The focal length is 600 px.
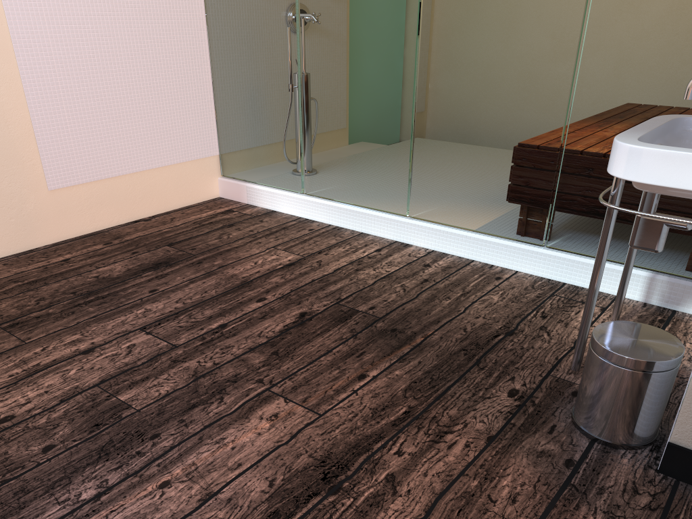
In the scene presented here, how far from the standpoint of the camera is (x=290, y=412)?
5.62 feet

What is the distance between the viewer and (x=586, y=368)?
159cm

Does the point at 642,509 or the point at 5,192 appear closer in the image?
the point at 642,509

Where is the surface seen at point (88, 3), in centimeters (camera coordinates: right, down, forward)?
(-120, -130, 279)

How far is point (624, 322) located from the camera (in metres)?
1.61

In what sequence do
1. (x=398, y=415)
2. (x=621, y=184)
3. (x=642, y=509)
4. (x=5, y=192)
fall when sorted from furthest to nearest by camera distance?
(x=5, y=192), (x=398, y=415), (x=621, y=184), (x=642, y=509)

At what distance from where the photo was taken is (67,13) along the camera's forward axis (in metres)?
2.72

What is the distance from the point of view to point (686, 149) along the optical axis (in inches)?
53.7

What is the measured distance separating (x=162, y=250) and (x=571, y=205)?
6.09ft

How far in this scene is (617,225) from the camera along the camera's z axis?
2.34 metres

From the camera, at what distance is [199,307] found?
231 cm

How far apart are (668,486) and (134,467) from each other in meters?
1.32

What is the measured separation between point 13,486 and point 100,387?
41 cm

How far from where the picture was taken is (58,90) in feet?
9.10

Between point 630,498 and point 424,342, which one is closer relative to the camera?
point 630,498

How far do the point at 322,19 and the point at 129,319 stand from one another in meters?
1.68

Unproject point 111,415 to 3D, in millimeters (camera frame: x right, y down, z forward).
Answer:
(-662, 375, 1694)

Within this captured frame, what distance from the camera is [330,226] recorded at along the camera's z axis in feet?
10.6

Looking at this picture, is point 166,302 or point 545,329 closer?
point 545,329

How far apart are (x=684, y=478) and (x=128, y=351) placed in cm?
167

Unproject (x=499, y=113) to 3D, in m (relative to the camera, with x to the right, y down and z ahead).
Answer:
(0.63, -0.70, 2.48)

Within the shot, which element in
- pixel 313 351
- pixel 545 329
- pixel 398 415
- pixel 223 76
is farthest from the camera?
pixel 223 76

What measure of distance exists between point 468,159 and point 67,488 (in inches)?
78.3
